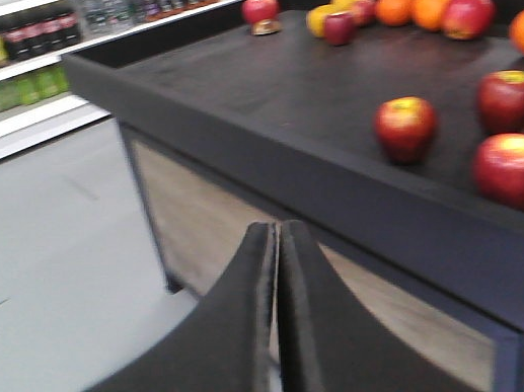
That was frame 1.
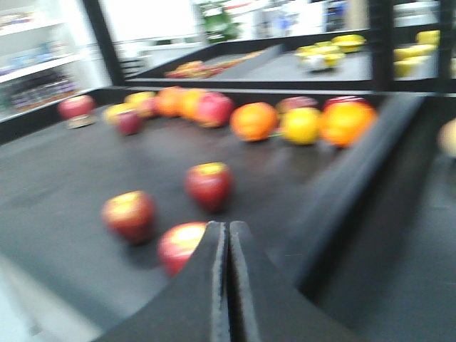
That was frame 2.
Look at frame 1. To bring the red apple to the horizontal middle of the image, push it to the left.
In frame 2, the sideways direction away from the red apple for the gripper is right.
